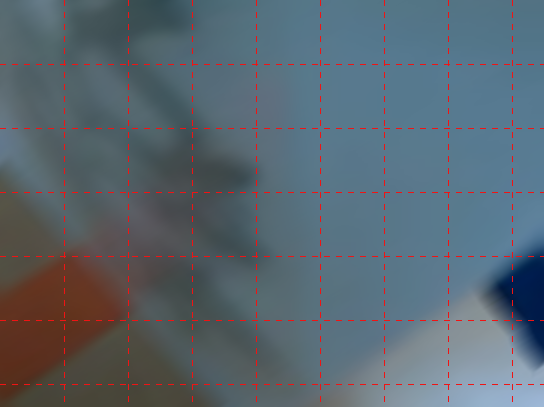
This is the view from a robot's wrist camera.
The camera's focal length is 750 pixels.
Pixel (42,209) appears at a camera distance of 0.174 meters.
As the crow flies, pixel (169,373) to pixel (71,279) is 0.031 meters.
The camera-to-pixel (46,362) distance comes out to 0.160 meters.
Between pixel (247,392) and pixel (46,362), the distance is 0.044 meters.
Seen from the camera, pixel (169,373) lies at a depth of 0.162 meters.
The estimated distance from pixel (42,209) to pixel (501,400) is 0.112 meters.
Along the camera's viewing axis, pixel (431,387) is 0.167 meters out.
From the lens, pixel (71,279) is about 0.168 meters away.
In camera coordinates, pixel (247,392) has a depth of 0.157 meters.
